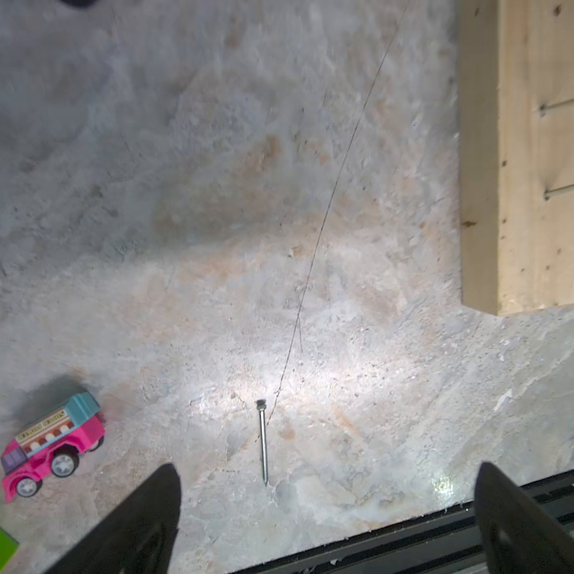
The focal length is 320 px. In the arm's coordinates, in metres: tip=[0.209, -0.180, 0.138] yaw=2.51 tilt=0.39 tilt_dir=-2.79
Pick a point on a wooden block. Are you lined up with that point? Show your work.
Wooden block: at (531, 44)
Going straight down, the gripper lands at: (282, 342)
Offset right in the image ≈ 0.145 m
Offset up in the image ≈ 0.171 m
Image right, in the arm's axes = (cos(yaw), sin(yaw)) = (cos(2.51), sin(2.51)) = (-0.807, 0.590)
Image up, in the arm's axes = (-sin(yaw), cos(yaw)) = (-0.590, -0.807)
Move = offset right · image right + offset up · image up = 0.145 · (-0.807, 0.590) + 0.171 · (-0.590, -0.807) = (-0.218, -0.052) m
Target = tip + move = (0.209, -0.180) + (-0.218, -0.052) = (-0.009, -0.232) m
Distance to move = √((-0.218)² + (-0.052)²) = 0.224 m
Lined up (within 0.02 m)? 0.224 ≥ 0.02, so no
